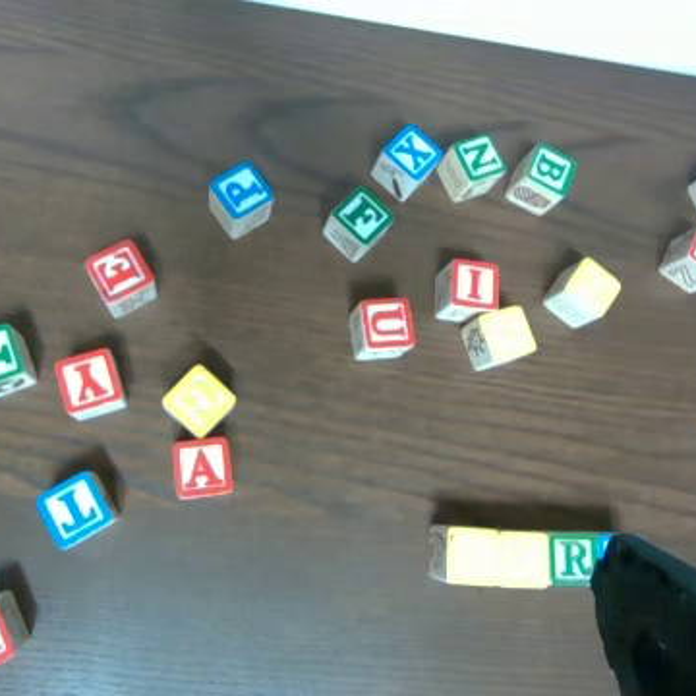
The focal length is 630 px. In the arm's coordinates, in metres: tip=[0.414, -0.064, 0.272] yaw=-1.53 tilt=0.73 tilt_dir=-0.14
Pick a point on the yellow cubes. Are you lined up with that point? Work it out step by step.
Yellow cubes: pixel (493, 557)
Where the gripper would land if lowered vertically: (208, 530)
Offset right in the image ≈ 0.157 m
Offset up in the image ≈ -0.014 m
Image right, in the arm's axes = (cos(yaw), sin(yaw)) = (cos(-1.53), sin(-1.53)) = (0.041, -0.999)
Image up, in the arm's axes = (-sin(yaw), cos(yaw)) = (0.999, 0.041)
Move = offset right × image right + offset up × image up = 0.157 × (0.041, -0.999) + (-0.014) × (0.999, 0.041) = (-0.008, -0.157) m
Goal = tip + move = (0.414, -0.064) + (-0.008, -0.157) = (0.406, -0.221) m
Length of the move = √((-0.008)² + (-0.157)²) = 0.157 m
Lined up (within 0.02 m)? 0.157 ≥ 0.02, so no
